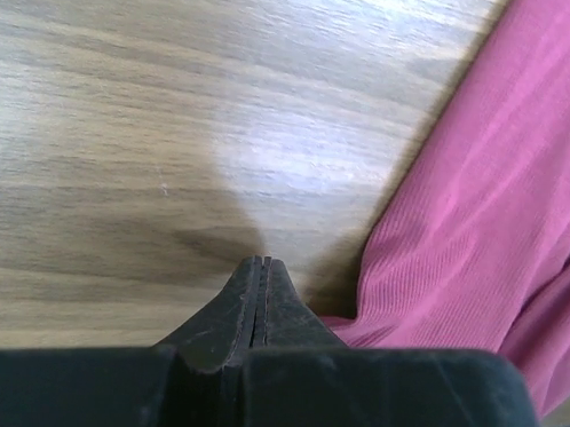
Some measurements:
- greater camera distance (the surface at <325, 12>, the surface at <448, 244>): the surface at <448, 244>
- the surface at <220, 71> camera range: 13 centimeters
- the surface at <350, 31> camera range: 13 centimeters
